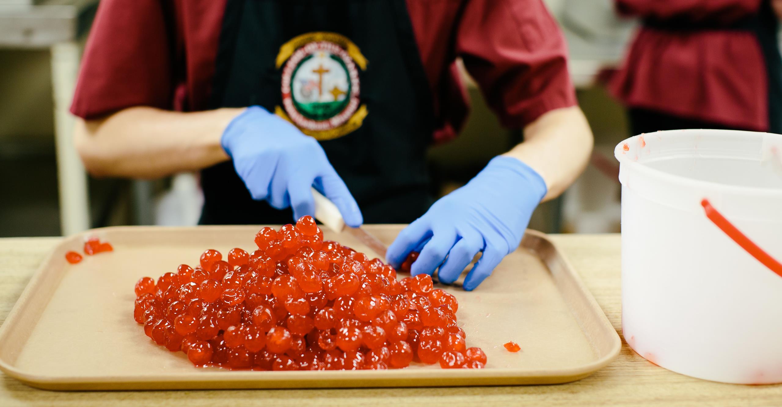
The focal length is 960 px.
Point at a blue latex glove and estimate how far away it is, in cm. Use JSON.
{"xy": [472, 223], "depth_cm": 80.0}
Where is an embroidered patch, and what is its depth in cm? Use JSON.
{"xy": [321, 84], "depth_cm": 93.1}
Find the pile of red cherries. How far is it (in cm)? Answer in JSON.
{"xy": [303, 310], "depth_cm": 65.6}
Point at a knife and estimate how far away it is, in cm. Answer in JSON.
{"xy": [340, 226], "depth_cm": 80.3}
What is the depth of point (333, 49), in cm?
92.7
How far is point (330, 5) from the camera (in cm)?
92.1
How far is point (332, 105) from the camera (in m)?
0.94
